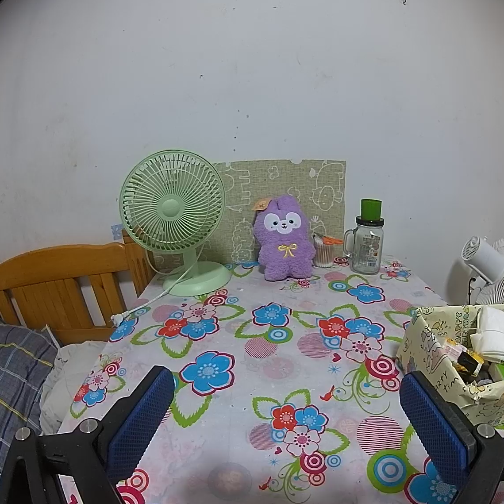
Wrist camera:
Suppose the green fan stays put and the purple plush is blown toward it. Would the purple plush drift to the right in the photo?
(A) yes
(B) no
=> (B) no
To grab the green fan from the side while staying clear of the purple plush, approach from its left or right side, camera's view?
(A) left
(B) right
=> (A) left
